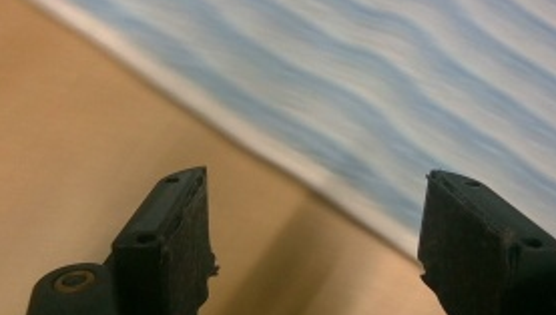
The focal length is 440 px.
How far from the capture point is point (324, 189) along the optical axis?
160 mm

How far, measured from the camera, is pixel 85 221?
0.15m

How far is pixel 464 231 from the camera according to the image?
0.09m

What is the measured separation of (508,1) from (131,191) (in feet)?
0.55

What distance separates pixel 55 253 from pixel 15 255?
0.047ft

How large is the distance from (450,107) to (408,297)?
74mm

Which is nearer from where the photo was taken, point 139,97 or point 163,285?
point 163,285

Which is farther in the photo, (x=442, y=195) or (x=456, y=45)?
(x=456, y=45)

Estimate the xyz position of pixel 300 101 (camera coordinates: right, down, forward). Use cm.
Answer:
(0.8, -2.1, 16.9)

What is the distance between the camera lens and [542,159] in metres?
0.17

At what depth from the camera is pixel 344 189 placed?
6.32 inches

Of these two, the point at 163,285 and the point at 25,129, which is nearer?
the point at 163,285

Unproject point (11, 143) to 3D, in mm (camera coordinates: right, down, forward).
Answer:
(-99, -5, 161)

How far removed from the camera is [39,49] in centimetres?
17.1

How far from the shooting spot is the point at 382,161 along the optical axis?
163 mm

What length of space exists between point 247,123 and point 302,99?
0.02m

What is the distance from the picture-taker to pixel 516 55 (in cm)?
17.7
